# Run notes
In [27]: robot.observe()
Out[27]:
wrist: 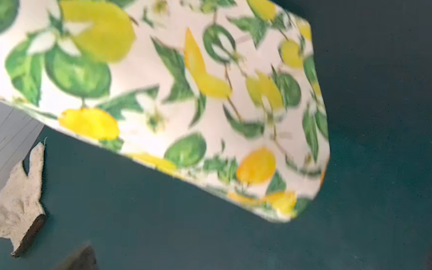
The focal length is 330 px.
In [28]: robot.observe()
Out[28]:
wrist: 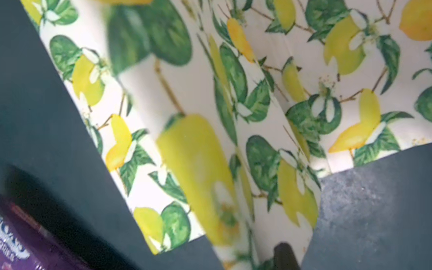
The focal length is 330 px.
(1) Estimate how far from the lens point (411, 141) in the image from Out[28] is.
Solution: Approximately 0.15 m
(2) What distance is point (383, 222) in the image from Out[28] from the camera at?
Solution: Approximately 0.17 m
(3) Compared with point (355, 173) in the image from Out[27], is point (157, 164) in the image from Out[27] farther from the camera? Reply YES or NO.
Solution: NO
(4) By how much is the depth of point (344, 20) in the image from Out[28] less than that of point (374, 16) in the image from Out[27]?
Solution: 0.25 m
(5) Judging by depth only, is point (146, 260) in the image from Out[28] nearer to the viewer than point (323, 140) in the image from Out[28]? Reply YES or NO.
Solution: NO
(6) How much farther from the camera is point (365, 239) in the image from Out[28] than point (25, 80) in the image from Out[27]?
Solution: 0.05 m
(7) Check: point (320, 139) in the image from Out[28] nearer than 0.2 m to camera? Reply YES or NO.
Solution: YES
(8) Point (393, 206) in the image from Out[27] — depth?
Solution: Approximately 0.32 m
